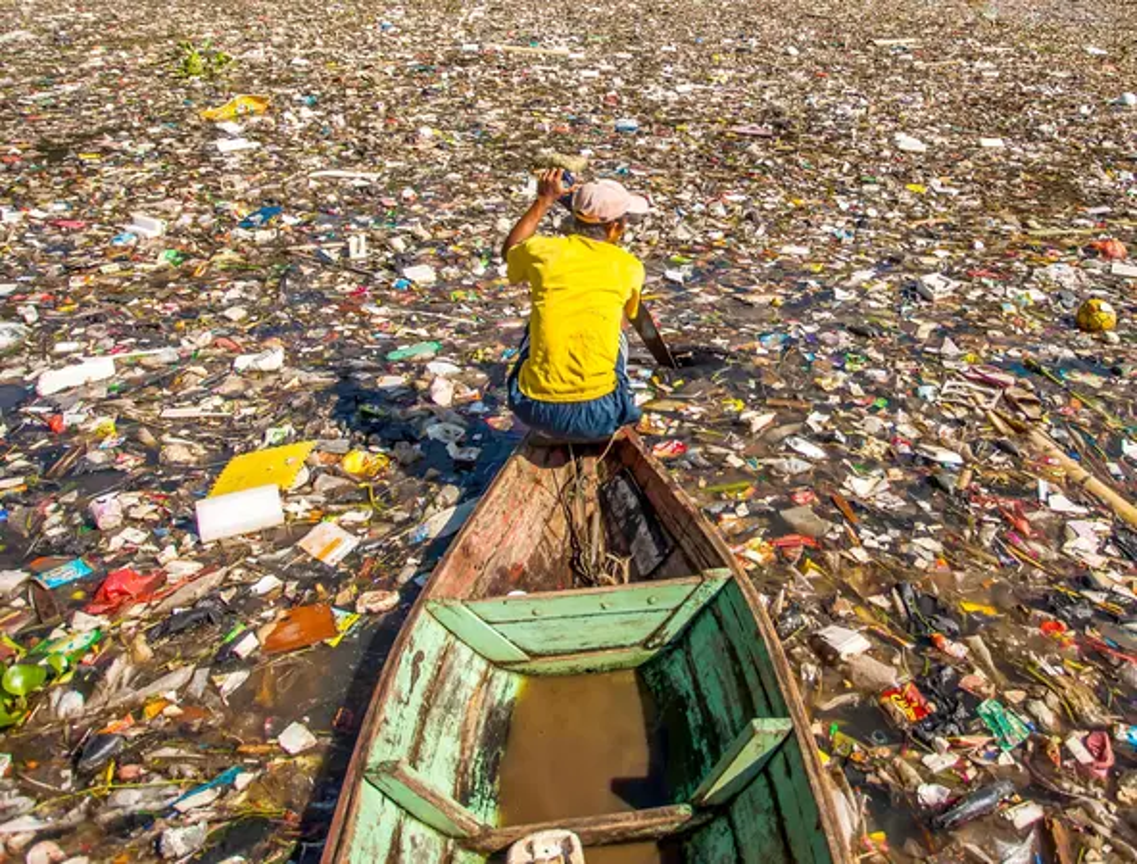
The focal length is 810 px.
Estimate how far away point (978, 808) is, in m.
3.27
